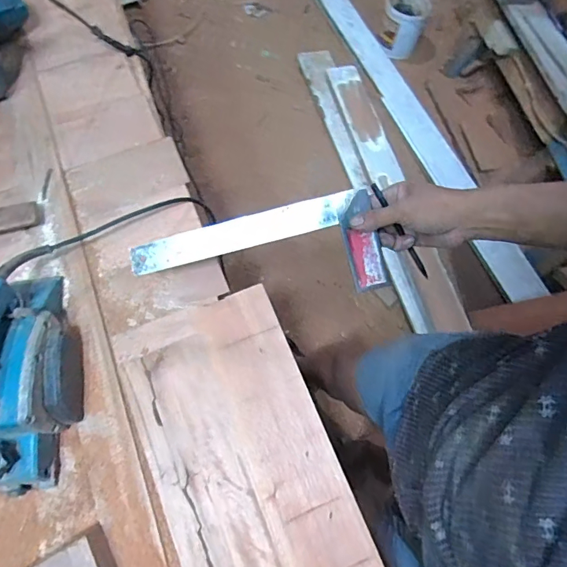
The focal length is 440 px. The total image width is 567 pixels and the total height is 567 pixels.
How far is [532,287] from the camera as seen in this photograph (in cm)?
140.4

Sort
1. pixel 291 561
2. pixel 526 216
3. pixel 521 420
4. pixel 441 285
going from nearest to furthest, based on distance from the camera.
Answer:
pixel 521 420 < pixel 526 216 < pixel 291 561 < pixel 441 285

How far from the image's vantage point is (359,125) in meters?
1.602

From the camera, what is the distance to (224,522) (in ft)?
1.790

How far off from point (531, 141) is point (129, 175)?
1.443 m

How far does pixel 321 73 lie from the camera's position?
1.730 m

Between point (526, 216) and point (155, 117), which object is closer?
point (526, 216)

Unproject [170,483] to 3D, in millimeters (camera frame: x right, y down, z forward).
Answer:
(-141, 250, 560)

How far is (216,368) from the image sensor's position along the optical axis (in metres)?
0.591

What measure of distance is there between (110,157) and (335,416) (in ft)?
3.018

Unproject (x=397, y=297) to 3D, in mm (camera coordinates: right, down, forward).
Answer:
(375, 45, 1439)

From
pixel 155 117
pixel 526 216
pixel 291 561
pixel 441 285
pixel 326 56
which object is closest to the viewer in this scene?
pixel 526 216

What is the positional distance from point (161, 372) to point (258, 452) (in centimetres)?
16.4

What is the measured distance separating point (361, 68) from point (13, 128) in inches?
56.81

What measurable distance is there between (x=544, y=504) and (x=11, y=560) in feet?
2.025

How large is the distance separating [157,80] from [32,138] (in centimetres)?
111.2

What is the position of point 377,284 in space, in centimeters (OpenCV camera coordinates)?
(11.1, 0.1, 52.0)

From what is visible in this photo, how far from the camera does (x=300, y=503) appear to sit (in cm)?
54.7

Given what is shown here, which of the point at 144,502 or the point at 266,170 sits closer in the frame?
the point at 144,502

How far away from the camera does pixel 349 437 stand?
1268 millimetres

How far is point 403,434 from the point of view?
1.842ft

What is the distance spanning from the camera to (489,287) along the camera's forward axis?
1.448 metres

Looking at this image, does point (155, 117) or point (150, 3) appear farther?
point (150, 3)
